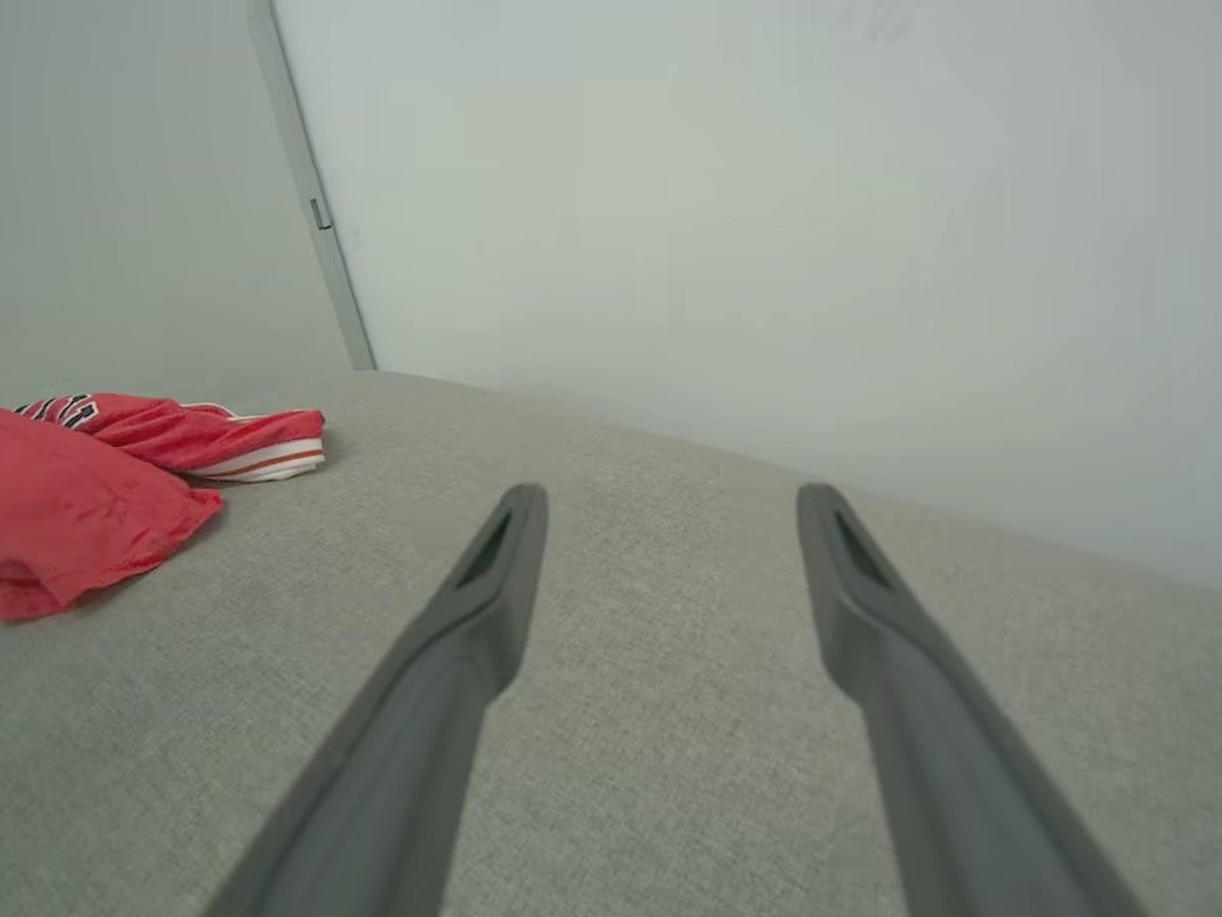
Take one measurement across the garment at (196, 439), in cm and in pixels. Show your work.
Real span ~ 15.5 cm
Endpoints: (67, 428), (323, 450)
Span in pixels = sqrt((323 - 67)**2 + (450 - 428)**2) = 257 px
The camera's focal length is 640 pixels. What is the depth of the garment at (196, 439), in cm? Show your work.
Distance from the camera = focal length * real span / span in pixels = 640 * 15.5 / 257 = 38.6 cm
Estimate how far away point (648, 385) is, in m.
0.642
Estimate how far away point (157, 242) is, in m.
0.643
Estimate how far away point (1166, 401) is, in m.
0.415
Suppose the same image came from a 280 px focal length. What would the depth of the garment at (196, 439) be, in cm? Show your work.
Distance from the camera = focal length * real span / span in pixels = 280 * 15.5 / 257 = 16.9 cm
